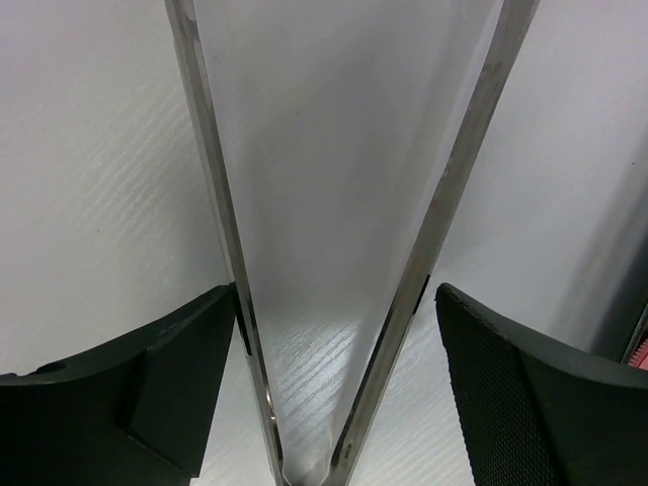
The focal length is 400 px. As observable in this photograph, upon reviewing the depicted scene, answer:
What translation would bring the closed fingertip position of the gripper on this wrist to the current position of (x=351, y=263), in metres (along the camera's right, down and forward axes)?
(0.008, -0.011, 0.004)

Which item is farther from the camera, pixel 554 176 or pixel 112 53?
pixel 554 176

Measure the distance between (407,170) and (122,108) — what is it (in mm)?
103

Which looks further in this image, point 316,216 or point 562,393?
point 316,216

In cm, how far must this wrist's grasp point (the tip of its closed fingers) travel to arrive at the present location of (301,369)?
3.6

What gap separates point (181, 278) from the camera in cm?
14.8

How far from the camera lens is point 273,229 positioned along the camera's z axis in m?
0.148

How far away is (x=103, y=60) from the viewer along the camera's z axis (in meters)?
0.130

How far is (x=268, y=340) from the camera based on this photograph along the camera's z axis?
15.7 centimetres

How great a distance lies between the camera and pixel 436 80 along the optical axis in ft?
0.465

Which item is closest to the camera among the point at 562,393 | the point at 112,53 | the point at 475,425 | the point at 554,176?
the point at 562,393

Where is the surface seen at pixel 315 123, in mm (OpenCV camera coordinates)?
(-5, -43, 141)

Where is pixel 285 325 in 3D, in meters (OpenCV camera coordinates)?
(-0.017, 0.032, 0.156)

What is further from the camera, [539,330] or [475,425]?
[539,330]

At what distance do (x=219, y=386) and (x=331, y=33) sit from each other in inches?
4.98

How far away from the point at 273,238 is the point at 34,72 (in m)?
0.096

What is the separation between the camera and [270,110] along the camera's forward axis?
13.9cm

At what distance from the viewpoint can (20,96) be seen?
5.13 inches

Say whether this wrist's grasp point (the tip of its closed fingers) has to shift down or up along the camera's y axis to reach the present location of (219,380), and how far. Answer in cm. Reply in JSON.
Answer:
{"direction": "down", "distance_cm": 2.8}

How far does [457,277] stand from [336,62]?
0.307 feet

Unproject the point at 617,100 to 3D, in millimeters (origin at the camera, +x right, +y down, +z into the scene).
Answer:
(110, -55, 149)

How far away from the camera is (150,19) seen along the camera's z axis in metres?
0.129

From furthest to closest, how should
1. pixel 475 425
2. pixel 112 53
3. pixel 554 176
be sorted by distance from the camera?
pixel 554 176 → pixel 112 53 → pixel 475 425

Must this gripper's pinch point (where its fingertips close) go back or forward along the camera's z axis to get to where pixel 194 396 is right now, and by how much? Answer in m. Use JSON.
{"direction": "back", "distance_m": 0.037}

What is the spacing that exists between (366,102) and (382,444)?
0.143 metres

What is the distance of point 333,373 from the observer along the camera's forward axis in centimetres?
16.3

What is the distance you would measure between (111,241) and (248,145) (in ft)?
0.200
